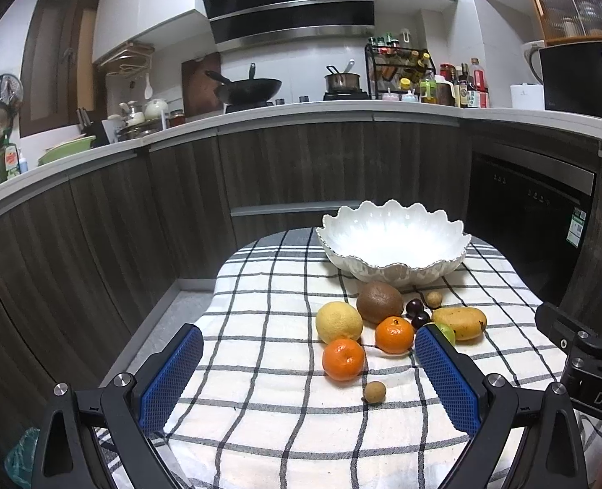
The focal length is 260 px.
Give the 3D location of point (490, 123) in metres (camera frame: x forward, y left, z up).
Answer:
(0.631, -0.638, 0.420)

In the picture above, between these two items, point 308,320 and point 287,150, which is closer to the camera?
point 308,320

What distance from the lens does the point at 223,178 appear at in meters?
0.99

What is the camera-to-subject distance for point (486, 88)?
709mm

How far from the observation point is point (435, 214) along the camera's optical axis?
501 mm

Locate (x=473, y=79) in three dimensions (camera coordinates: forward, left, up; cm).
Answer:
(73.3, -71.0, 70.1)

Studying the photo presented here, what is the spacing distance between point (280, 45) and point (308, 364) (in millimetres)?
1579

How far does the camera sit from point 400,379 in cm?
23.7

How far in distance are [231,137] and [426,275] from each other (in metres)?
0.86

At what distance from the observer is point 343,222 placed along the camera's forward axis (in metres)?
0.54

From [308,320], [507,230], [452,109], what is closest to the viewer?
[308,320]

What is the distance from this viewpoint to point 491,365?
0.726 feet

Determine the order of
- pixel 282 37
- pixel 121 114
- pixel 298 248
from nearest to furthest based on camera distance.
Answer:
1. pixel 298 248
2. pixel 282 37
3. pixel 121 114

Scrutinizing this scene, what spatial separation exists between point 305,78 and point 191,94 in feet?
2.31

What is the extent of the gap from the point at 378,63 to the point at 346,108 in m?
0.54

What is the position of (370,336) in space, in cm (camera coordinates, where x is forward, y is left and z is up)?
(30.9, -8.9, -11.9)

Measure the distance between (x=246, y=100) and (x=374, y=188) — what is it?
2.321 feet

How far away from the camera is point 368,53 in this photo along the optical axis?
1.08m

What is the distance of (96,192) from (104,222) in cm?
11.6

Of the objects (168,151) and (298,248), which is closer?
(298,248)

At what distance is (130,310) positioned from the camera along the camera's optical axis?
0.86 m

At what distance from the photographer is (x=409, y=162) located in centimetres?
89.1
